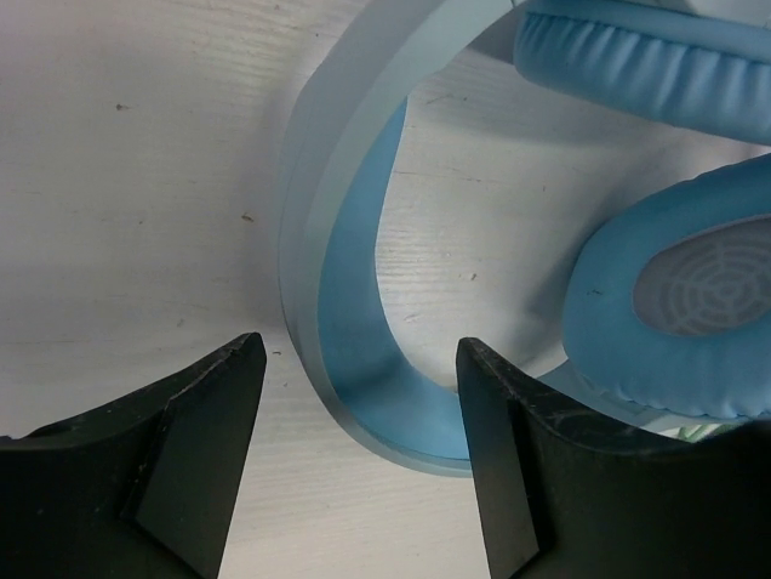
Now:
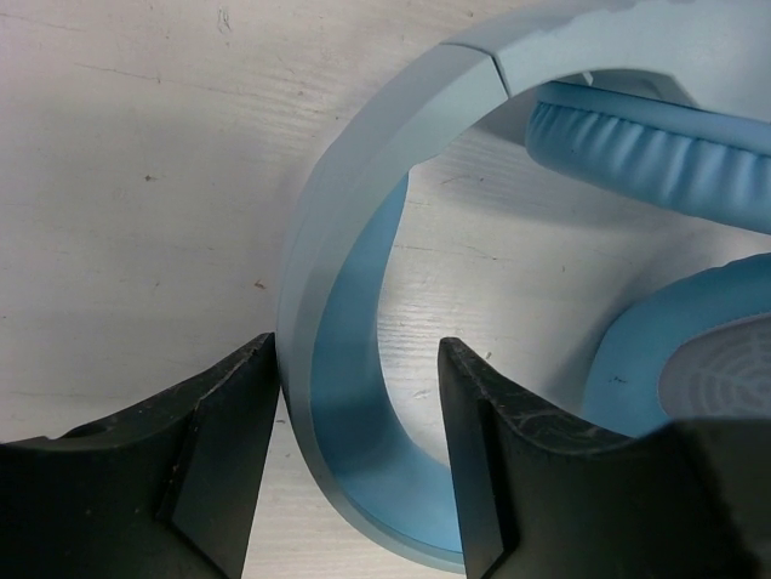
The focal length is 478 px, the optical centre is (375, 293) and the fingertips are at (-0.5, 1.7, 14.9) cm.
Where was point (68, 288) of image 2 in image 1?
[44, 230]
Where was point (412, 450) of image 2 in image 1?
[411, 373]
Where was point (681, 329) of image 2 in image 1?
[654, 242]
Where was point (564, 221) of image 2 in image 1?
[544, 140]
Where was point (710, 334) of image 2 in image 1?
[680, 244]
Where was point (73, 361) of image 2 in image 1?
[57, 306]
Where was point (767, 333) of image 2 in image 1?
[732, 240]
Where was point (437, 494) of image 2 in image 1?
[432, 409]
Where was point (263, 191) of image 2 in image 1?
[245, 117]
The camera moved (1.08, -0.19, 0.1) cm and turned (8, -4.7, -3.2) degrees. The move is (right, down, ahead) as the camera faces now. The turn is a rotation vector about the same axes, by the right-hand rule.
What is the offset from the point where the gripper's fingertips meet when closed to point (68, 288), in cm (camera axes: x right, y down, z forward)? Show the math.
In image 1: (44, 230)
Lens distortion: small
Corrected for the turn = (44, 230) rotated by (-8, 4.7, 3.2) degrees = (104, 282)
Disparity in x = 104 - 68 = 36 px
Pixels from centre = 104 - 375 = -271 px
Depth = (focal length * move right - pixels from centre * move ahead) / disparity = (478 * 1.08 - (-271) * 0.1) / 36 = (516.24 - (-27.1)) / 36 = 543.34 / 36 = 15.1 cm
Right of the camera = (x - centre x) * depth / focal length = (68 - 375) * 15.1 / 478 = -9.7 cm
Down from the camera = (y - centre y) * depth / focal length = (288 - 293) * 15.1 / 478 = -0.2 cm
Offset = (right, down, depth) - fingertips = (-9.7, -0.2, 15.1) - (-0.5, 1.7, 14.9) = (-9.2, -1.9, 0.2) cm
Is that point where the fingertips would close? no
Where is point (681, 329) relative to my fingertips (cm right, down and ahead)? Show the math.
In image 1: (654, 242)
Lens distortion: small
Corrected for the turn = (654, 242) rotated by (-8, 4.7, 3.2) degrees = (709, 326)
Disparity in x = 709 - 681 = 28 px
Pixels from centre = 709 - 375 = 334 px
Depth = (focal length * move right - pixels from centre * move ahead) / disparity = (478 * 1.08 - 334 * 0.1) / 28 = (516.24 - 33.4) / 28 = 482.84 / 28 = 17.2 cm
Right of the camera: about 11.2 cm
Down from the camera: about 1.3 cm
Offset = (right, down, depth) - fingertips = (11.2, 1.3, 17.2) - (-0.5, 1.7, 14.9) = (11.7, -0.4, 2.3) cm
Is that point where the fingertips would close? no
